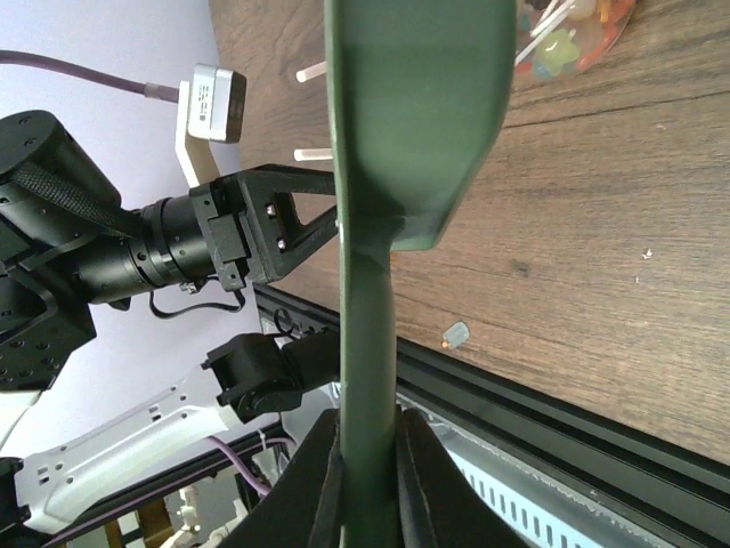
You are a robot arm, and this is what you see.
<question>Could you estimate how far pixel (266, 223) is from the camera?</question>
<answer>26.1 centimetres.</answer>
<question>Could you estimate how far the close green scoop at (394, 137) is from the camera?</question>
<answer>7.5 centimetres.</answer>
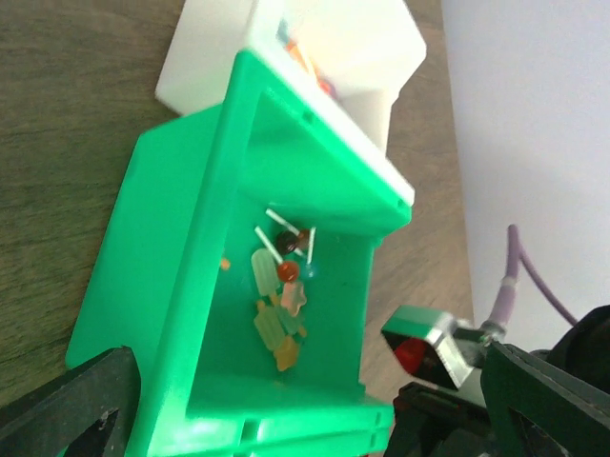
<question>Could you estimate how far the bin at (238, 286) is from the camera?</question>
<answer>21.2 centimetres.</answer>
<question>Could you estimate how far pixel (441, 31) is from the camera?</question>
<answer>55.4 centimetres.</answer>
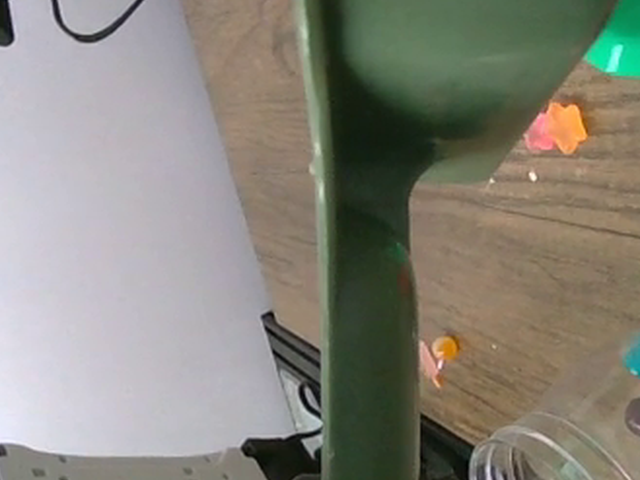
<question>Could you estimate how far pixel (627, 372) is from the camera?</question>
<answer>21.2 centimetres.</answer>
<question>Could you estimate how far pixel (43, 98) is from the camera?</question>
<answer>76.1 centimetres.</answer>
